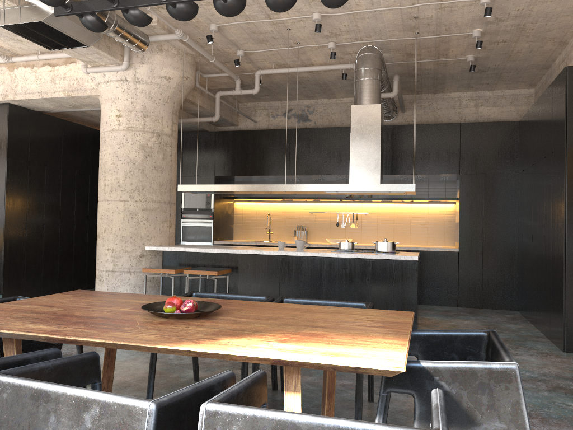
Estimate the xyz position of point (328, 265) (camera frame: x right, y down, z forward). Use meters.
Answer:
(0.50, 0.60, 5.91)

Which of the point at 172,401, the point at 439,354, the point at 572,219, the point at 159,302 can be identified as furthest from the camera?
the point at 572,219

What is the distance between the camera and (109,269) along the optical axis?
6682 millimetres

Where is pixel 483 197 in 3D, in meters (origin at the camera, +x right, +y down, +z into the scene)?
(3.19, -0.28, 8.03)

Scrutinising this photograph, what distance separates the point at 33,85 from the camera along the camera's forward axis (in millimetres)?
7158

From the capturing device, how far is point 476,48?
22.8 feet

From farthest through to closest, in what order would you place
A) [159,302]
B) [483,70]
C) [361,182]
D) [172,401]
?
[483,70] > [361,182] > [159,302] > [172,401]

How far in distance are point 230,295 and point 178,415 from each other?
7.27 feet

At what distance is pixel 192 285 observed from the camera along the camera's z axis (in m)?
6.75

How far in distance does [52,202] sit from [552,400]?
7.67 meters

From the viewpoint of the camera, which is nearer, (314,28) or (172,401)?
(172,401)

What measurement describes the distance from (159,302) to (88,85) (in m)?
5.06

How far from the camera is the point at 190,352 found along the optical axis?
6.57 feet

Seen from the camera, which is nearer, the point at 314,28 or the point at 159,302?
the point at 159,302

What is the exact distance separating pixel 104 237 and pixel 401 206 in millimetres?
5356

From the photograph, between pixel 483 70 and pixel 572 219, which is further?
pixel 483 70

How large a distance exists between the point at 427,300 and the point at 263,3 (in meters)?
5.31

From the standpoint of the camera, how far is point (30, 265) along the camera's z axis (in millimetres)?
7890

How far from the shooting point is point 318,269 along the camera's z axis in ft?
19.5

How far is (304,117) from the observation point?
9.95m

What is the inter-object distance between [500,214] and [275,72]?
167 inches

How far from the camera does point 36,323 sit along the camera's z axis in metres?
2.42

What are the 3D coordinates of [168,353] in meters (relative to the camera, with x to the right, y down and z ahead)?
(-0.49, 0.57, 2.04)
